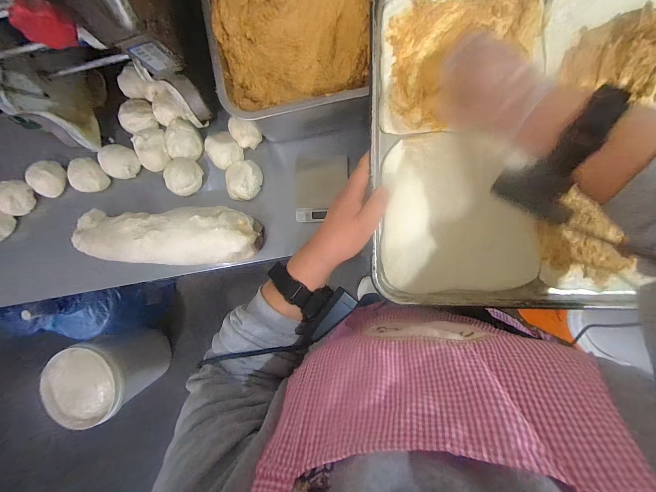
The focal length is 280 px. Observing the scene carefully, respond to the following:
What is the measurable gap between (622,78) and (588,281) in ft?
0.798

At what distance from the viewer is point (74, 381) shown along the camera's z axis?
0.985m

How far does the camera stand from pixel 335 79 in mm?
430

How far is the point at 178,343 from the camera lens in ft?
4.387

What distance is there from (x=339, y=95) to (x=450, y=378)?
0.373 meters

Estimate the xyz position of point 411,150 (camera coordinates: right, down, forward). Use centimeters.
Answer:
(10.3, -11.7, 34.4)

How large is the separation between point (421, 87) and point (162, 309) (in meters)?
1.296

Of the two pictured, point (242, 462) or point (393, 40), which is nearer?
point (242, 462)

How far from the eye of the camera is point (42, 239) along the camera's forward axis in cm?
64.8

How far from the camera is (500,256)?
342mm

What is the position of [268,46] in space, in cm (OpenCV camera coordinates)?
(-9.3, -31.3, 43.8)

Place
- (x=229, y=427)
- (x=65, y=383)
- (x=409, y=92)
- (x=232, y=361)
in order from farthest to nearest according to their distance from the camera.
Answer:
(x=65, y=383), (x=409, y=92), (x=232, y=361), (x=229, y=427)

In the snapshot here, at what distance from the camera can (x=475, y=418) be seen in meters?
0.184

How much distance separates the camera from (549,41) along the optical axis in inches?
13.39

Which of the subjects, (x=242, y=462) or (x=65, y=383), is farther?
(x=65, y=383)

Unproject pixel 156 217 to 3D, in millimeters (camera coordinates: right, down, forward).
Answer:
(-315, -53, 512)

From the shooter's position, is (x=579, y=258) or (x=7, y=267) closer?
(x=579, y=258)

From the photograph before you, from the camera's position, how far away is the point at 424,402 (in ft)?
0.676

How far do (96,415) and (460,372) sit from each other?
135.8cm

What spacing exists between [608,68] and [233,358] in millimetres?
555

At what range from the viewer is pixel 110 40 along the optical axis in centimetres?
31.8

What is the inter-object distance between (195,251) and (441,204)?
412mm

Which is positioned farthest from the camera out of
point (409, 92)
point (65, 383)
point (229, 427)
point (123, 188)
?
point (65, 383)
